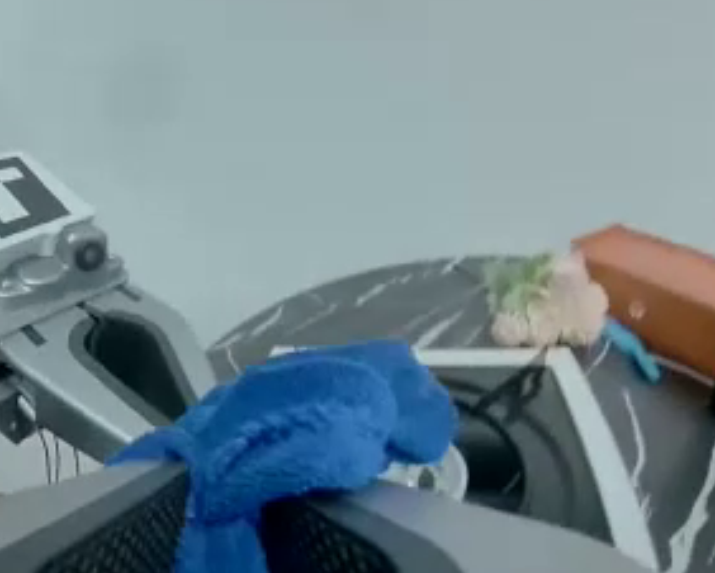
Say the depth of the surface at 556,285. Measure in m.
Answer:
0.450
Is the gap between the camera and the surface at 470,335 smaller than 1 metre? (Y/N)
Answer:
Y
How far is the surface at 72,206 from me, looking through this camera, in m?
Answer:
0.167
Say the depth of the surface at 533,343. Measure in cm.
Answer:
45.7
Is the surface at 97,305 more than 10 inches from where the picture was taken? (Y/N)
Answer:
N
